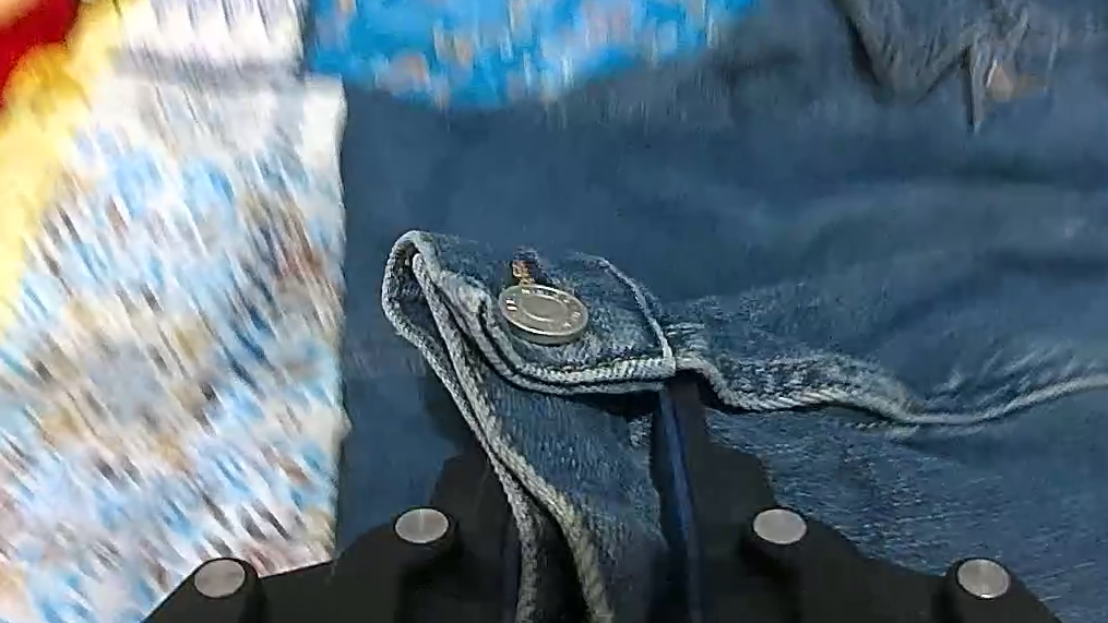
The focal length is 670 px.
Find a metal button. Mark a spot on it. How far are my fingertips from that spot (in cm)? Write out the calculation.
Where the fingertips would meet: at (600, 405), depth ≈ 13.1 cm
Metal button: at (548, 318), depth ≈ 12.1 cm
Forward = object depth − fingertip depth = 12.1 − 13.1 = -1.0 cm
Right of the fingertips ≈ -0.9 cm
Down from the fingertips ≈ -1.9 cm
Distance = √(forward² + right² + down²) = √((-1.0)² + (-0.9)² + (-1.9)²) = 2.3 cm
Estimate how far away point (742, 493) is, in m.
0.089
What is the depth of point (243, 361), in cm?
18.5
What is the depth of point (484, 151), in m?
0.235
